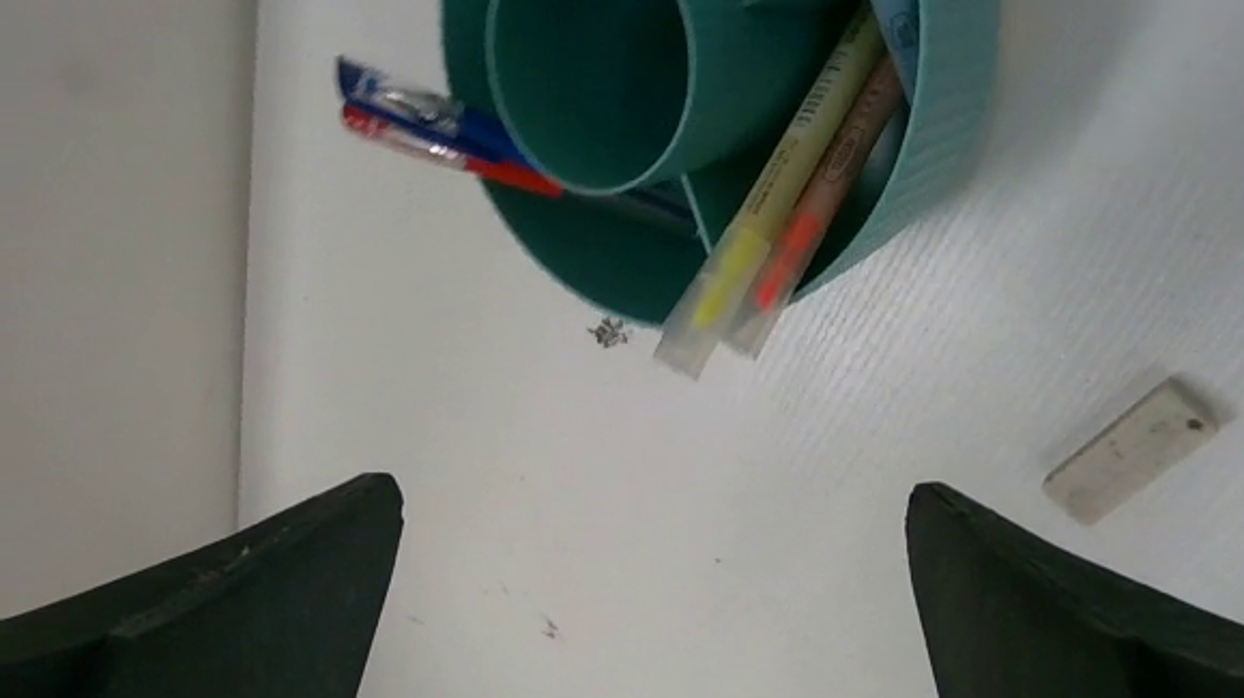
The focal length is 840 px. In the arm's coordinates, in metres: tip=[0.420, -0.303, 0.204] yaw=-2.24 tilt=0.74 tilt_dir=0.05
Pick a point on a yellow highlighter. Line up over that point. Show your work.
Yellow highlighter: at (703, 312)
Going straight down, the gripper lands at: (931, 299)
Offset right in the picture: about -0.026 m
Offset up in the picture: about 0.017 m
Picture right, in the arm's axes = (cos(yaw), sin(yaw)) = (cos(-2.24), sin(-2.24)) = (-0.620, -0.784)
Picture up, in the arm's axes = (-sin(yaw), cos(yaw)) = (0.784, -0.620)
Move = offset right * picture right + offset up * picture up = -0.026 * (-0.620, -0.784) + 0.017 * (0.784, -0.620) = (0.029, 0.010) m
Goal = tip + move = (0.420, -0.303) + (0.029, 0.010) = (0.449, -0.293) m
Length of the move = sqrt(0.029^2 + 0.010^2) = 0.031 m
Already lined up (within 0.02 m)? 0.031 >= 0.02, so no
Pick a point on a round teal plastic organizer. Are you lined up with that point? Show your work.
Round teal plastic organizer: at (647, 22)
Going straight down, the gripper lands at: (931, 299)
Offset right in the picture: about -0.069 m
Offset up in the picture: about 0.087 m
Picture right, in the arm's axes = (cos(yaw), sin(yaw)) = (cos(-2.24), sin(-2.24)) = (-0.620, -0.784)
Picture up, in the arm's axes = (-sin(yaw), cos(yaw)) = (0.784, -0.620)
Move = offset right * picture right + offset up * picture up = -0.069 * (-0.620, -0.784) + 0.087 * (0.784, -0.620) = (0.111, 0.000) m
Goal = tip + move = (0.420, -0.303) + (0.111, 0.000) = (0.531, -0.303) m
Length of the move = sqrt(0.111^2 + 0.000^2) = 0.111 m
Lined up (within 0.02 m)? 0.111 >= 0.02, so no
